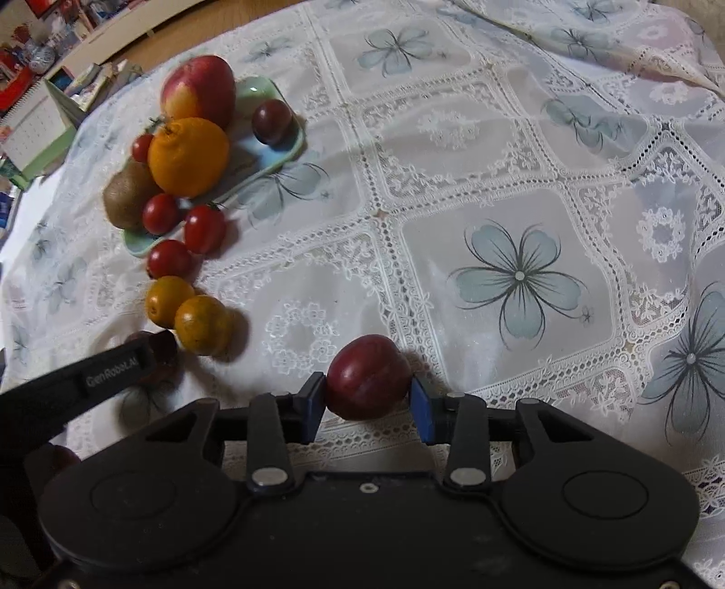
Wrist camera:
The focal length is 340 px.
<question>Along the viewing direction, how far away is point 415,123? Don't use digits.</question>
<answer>nine inches</answer>
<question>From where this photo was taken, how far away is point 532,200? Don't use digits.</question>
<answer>eight inches</answer>
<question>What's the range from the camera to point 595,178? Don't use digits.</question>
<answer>eight inches</answer>
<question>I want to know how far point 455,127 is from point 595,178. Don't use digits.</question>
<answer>five inches</answer>
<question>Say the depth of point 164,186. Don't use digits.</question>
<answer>nine inches</answer>
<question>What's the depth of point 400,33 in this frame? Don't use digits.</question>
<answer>ten inches</answer>
